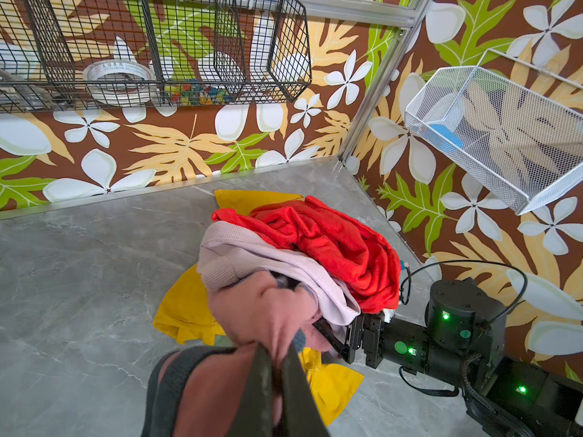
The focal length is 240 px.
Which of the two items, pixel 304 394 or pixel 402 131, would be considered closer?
pixel 304 394

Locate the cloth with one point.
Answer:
[258, 314]

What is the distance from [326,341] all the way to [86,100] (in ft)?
1.499

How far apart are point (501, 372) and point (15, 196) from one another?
86.3 centimetres

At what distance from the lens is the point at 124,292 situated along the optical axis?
44.1 centimetres

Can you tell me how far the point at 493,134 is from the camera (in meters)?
0.529

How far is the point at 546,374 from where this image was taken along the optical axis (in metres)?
0.285

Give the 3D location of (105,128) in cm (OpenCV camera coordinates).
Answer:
(-37.5, -16.9, 46.5)

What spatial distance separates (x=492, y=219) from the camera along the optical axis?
1.862 ft

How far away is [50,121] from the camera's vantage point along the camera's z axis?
1.351ft

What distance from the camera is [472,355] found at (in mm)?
283

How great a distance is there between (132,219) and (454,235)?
0.774 m

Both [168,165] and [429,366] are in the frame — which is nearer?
[429,366]

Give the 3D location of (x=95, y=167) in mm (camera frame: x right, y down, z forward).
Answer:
(-435, -106, 511)

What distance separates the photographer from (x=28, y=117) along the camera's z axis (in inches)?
15.38

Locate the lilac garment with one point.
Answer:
(266, 260)

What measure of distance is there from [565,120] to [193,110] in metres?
0.681

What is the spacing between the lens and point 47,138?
16.81 inches

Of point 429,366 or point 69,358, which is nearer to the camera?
point 429,366
